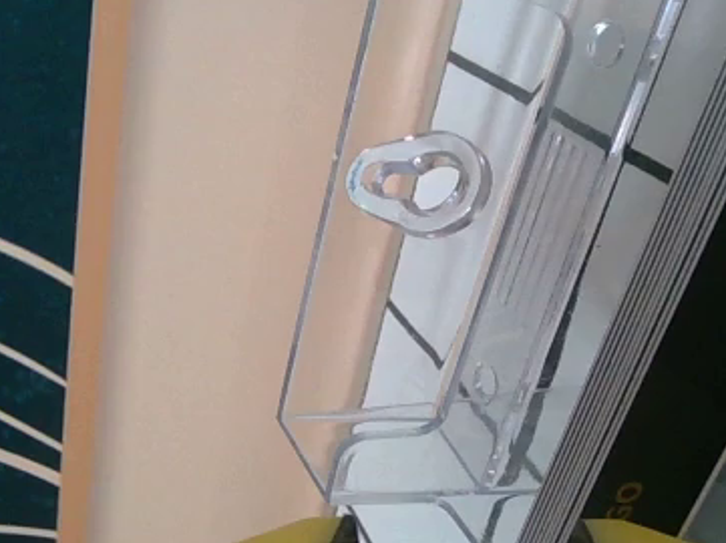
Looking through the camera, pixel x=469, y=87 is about 10.5 in away.
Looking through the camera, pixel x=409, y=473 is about 11.9 in away.
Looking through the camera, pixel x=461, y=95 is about 10.7 in away.
